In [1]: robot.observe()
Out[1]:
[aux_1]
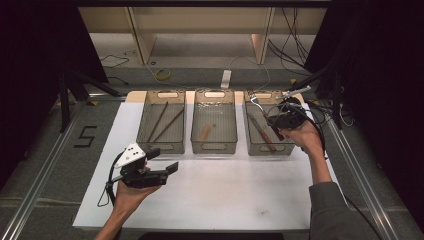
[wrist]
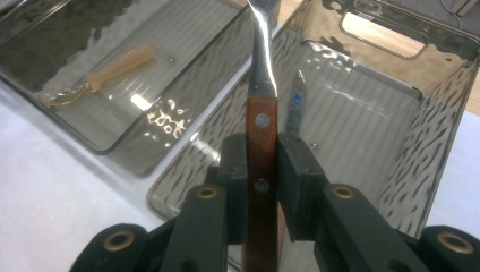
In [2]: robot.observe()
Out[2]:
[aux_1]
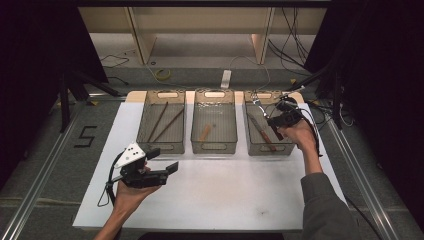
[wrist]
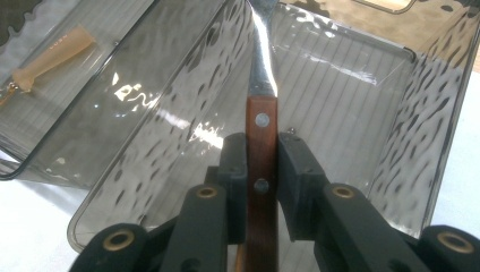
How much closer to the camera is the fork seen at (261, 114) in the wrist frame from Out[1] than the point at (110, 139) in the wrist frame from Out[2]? 0.099 meters
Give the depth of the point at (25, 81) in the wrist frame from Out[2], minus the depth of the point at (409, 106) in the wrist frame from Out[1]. -0.041 meters
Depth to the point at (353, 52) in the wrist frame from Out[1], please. 0.286 meters
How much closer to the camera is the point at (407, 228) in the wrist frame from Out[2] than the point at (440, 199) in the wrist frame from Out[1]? 0.108 meters
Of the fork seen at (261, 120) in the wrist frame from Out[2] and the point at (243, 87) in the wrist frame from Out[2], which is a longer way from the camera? the point at (243, 87) in the wrist frame from Out[2]
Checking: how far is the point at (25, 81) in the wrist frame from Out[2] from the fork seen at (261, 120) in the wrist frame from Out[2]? 0.252 meters
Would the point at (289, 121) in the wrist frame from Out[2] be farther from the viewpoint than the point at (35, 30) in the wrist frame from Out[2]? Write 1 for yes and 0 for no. 0
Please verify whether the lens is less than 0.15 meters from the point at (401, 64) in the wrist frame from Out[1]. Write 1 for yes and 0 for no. 0
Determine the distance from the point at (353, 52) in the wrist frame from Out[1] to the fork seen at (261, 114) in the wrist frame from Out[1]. 0.252 meters
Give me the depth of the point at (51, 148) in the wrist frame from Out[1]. 0.255 meters
